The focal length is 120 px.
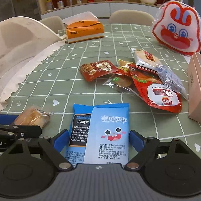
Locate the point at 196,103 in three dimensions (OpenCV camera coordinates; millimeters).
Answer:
(166, 3, 146)

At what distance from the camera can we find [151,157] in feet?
0.208

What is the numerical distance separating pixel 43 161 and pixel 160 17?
20.42 inches

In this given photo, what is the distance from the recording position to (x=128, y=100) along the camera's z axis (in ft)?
0.659

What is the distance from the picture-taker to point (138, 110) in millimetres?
185

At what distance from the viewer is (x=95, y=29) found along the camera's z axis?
0.409m

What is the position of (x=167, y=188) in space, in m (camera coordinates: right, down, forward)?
(0.031, 0.039, 0.034)

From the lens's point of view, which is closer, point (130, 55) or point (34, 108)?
point (34, 108)

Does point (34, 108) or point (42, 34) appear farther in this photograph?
point (42, 34)

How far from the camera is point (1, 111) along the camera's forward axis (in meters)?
0.203

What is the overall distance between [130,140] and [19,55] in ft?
1.786

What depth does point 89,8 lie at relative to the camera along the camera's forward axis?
97.4 centimetres

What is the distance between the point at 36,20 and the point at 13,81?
12.16 inches

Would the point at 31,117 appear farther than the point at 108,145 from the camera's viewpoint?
Yes

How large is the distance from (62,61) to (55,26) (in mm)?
1027

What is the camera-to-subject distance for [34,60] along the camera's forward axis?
1.087ft

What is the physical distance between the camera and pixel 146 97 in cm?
16.4
